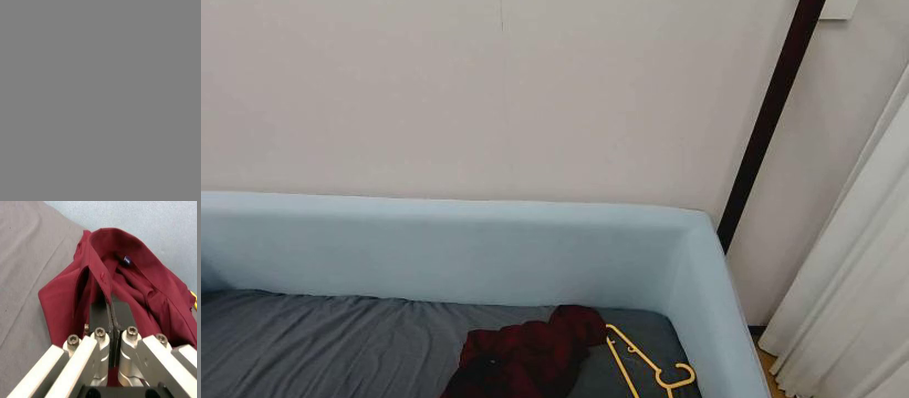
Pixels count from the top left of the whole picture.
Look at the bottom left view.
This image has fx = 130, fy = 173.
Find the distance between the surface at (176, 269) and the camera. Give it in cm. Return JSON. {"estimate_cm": 63.2}
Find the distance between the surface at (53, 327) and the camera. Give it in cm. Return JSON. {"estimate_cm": 17.4}
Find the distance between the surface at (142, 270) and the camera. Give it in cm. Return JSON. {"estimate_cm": 26.4}
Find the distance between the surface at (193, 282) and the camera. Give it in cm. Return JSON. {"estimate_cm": 65.4}
